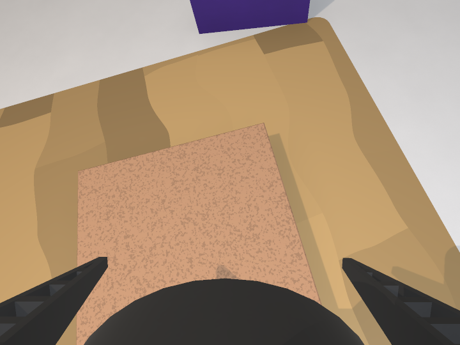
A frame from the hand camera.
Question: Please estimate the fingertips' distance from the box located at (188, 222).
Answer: 3.6 inches

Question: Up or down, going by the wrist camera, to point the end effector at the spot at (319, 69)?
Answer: Up

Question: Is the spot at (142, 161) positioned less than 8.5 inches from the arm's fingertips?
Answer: Yes

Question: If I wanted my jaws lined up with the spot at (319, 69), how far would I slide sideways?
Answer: Right by 3.5 inches

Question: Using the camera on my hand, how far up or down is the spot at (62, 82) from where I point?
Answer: Up by 3.9 inches

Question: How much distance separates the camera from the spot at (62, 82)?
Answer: 12.4 inches

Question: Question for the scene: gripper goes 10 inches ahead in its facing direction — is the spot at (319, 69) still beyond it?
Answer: No

